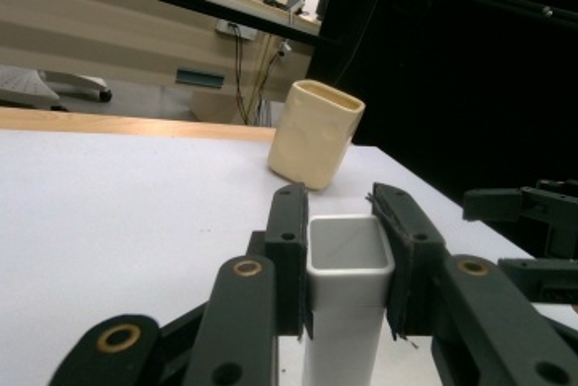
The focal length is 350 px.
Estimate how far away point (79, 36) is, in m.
1.179
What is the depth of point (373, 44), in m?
1.434
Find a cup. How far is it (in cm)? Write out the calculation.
Location: (321, 116)
Edges: (280, 119), (345, 149)
Apparent span = √((345 - 280)² + (149 - 119)²) = 72 px
Real span ≈ 8.3 cm
Depth = focal length · real span / apparent span = 350 · 8.3 / 72 = 40.3 cm
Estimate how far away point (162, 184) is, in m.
0.335
